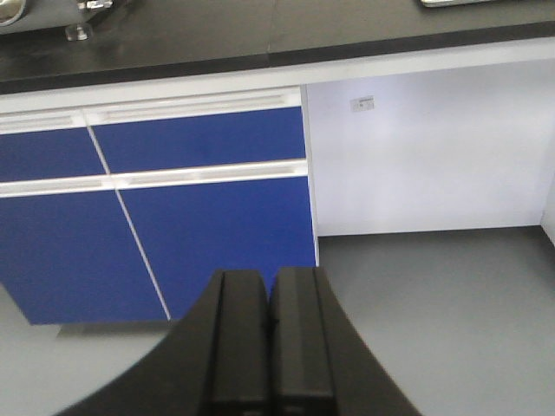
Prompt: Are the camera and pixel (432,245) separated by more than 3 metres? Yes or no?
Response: no

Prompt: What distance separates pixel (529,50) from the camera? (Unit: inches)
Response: 25 inches from the camera.

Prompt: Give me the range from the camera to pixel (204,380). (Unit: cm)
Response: 7 centimetres from the camera.

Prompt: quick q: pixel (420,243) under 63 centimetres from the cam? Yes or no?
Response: no

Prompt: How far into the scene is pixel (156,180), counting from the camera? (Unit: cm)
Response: It's roughly 86 centimetres from the lens.

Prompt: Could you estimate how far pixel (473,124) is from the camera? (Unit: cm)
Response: Roughly 110 centimetres.

